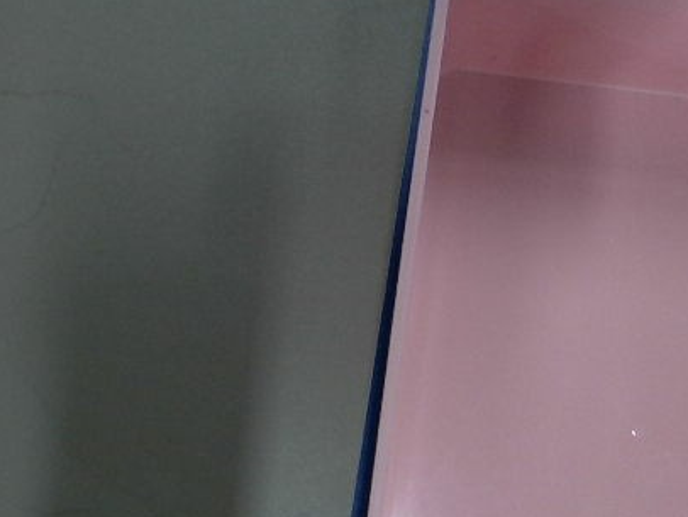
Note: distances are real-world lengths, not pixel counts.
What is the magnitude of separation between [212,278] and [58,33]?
13.9 cm

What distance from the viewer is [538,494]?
0.360 meters

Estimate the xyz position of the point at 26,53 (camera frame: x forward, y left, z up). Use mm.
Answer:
(368, 152, 99)

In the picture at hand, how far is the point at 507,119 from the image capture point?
36.2 centimetres

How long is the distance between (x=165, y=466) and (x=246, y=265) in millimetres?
103

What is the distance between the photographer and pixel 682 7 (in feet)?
0.912

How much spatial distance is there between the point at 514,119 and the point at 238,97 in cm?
12.8

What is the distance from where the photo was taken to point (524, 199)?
14.26 inches

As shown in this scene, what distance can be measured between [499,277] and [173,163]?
160mm

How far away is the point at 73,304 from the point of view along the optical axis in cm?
36.6

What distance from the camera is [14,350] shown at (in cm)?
36.5

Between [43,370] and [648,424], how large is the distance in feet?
0.920

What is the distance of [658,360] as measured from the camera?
361mm

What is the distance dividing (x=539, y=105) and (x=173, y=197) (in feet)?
0.570

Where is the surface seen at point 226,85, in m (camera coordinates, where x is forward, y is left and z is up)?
(0.367, 0.056, 0.082)

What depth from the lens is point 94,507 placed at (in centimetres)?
36.4

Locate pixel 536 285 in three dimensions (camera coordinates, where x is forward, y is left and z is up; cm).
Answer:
(36.2, -8.7, -1.2)

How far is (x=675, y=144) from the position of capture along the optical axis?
36.3 centimetres
